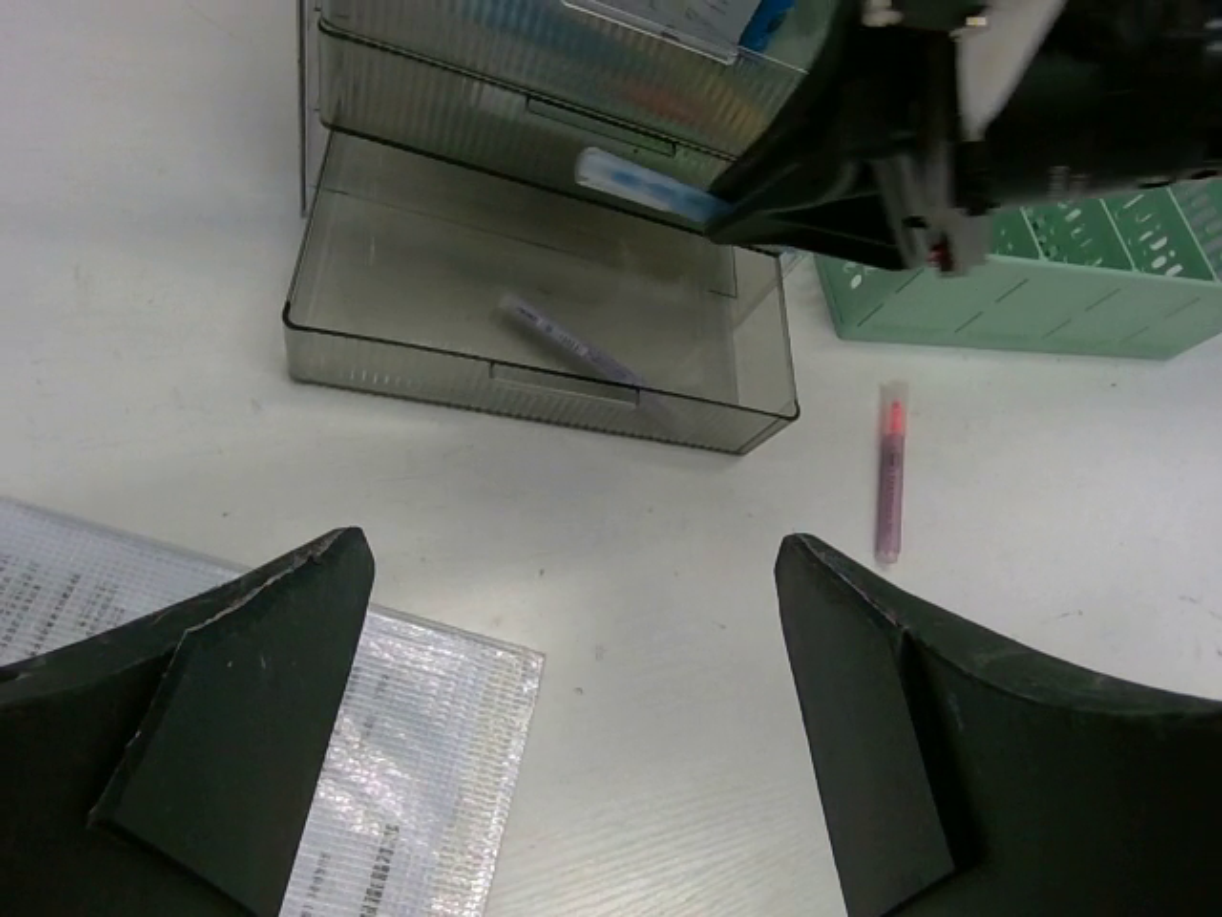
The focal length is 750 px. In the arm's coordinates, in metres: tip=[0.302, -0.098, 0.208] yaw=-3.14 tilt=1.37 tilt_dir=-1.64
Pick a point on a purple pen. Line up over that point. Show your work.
Purple pen: pixel (568, 341)
Where the gripper would land: (427, 702)
Error right in the image ≈ 0.052 m
Error up in the image ≈ 0.192 m
Image right, in the arm's axes = (cos(yaw), sin(yaw)) = (cos(-3.14), sin(-3.14)) = (-1.000, -0.002)
Image up, in the arm's axes = (-sin(yaw), cos(yaw)) = (0.002, -1.000)
Move = error right × image right + error up × image up = 0.052 × (-1.000, -0.002) + 0.192 × (0.002, -1.000) = (-0.052, -0.192) m
Target = tip + move = (0.302, -0.098) + (-0.052, -0.192) = (0.250, -0.290) m
Length of the move = √((-0.052)² + (-0.192)²) = 0.199 m
Already lined up (within 0.02 m)? 0.199 ≥ 0.02, so no
